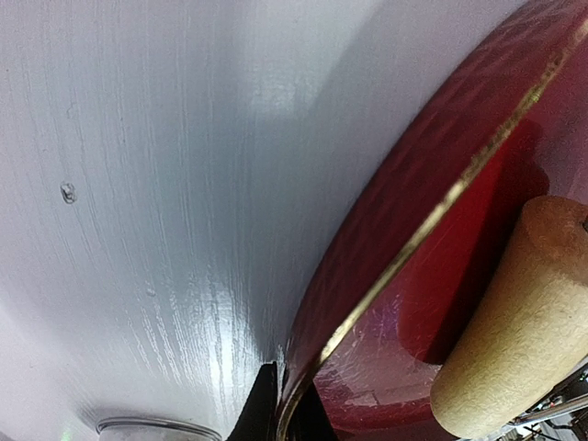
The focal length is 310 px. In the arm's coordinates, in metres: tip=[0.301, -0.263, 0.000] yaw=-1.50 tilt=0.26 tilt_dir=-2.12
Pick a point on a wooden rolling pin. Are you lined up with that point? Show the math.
Wooden rolling pin: pixel (524, 340)
Spot straight below the gripper: (285, 365)
Gap right in the image: about 0.058 m
Gap up in the image: about 0.033 m
Image right, in the arm's axes = (cos(yaw), sin(yaw)) = (cos(-1.50), sin(-1.50)) = (0.071, -0.997)
Image up, in the arm's axes = (-sin(yaw), cos(yaw)) = (0.997, 0.071)
Move = gap right * image right + gap up * image up = 0.058 * (0.071, -0.997) + 0.033 * (0.997, 0.071) = (0.037, -0.055) m
Goal = tip + move = (0.301, -0.263) + (0.037, -0.055) = (0.338, -0.318) m
Distance to move = sqrt(0.037^2 + (-0.055)^2) = 0.066 m
Lined up (within 0.02 m)? 0.066 >= 0.02, so no
